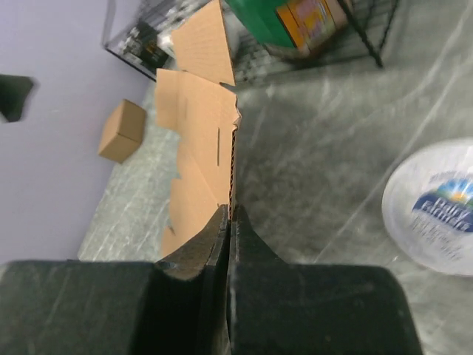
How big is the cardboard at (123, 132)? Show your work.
True size ≈ 14.9 cm
Edge pixels: (110, 159), (137, 105)
Apparent size = √((137 − 110)² + (159 − 105)²) = 60 px
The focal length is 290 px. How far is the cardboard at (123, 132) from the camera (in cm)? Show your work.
Distance = focal length × true size ÷ apparent size = 290 × 14.9 ÷ 60 = 72.0 cm
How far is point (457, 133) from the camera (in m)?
0.221
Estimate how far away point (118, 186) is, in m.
0.696
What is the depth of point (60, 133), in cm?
70.7
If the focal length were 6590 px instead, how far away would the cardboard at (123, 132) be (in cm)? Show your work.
Distance = focal length × true size ÷ apparent size = 6590 × 14.9 ÷ 60 = 1636.5 cm
